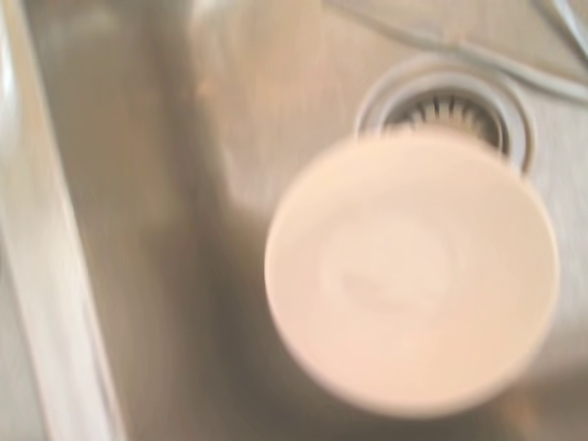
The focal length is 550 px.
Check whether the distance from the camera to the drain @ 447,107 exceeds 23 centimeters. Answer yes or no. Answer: Yes
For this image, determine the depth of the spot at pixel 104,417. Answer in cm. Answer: 20.1
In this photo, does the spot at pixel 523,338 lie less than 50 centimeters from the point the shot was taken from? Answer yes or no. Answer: Yes
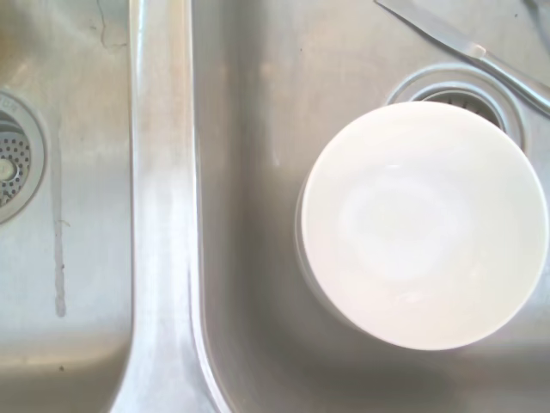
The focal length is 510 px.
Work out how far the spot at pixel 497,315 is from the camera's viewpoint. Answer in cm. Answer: 31.2
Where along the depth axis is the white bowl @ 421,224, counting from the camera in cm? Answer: 33.7
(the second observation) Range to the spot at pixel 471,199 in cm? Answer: 32.9
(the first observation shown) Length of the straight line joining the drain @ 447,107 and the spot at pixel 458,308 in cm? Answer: 15.1
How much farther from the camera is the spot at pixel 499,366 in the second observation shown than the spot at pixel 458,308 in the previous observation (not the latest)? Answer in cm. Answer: 9.2
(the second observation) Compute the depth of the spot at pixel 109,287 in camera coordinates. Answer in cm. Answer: 40.3
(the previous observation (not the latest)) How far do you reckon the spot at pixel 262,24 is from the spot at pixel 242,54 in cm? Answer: 2.5
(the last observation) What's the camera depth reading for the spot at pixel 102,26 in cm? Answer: 41.5
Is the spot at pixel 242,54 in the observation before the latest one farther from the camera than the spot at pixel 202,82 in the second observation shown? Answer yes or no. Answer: Yes
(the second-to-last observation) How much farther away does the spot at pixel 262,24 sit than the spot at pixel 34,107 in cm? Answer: 18.2
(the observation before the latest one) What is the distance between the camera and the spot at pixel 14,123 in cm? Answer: 20.2
